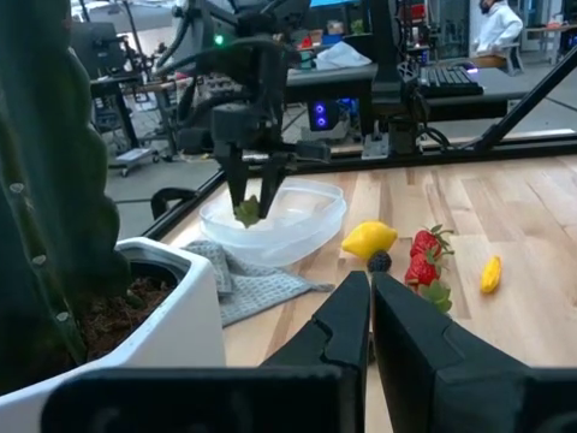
On which side, left or right, of the fingers is the cactus at (35, 262)?
It's left for the cactus at (35, 262).
Sideways distance, fingertips to the dark berry at (380, 262)?
Best guess: 1.5 inches to the right.
Which way, and how far, should the hand shift sideways to be centered on the small red plastic strawberry at (422, 272)?
Roughly 2.9 inches to the right.
Depth estimate for the small red plastic strawberry at (422, 272), please.
14.8 inches, roughly.
